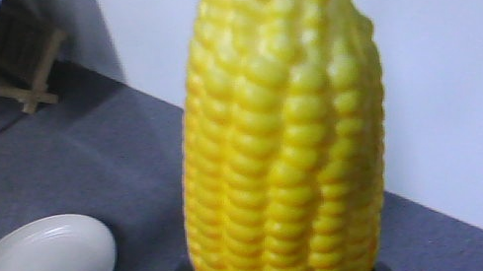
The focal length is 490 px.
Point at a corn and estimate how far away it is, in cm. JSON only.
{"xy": [282, 148], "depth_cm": 7.8}
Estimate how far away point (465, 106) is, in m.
0.51
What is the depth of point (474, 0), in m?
0.43
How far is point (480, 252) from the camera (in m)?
0.58
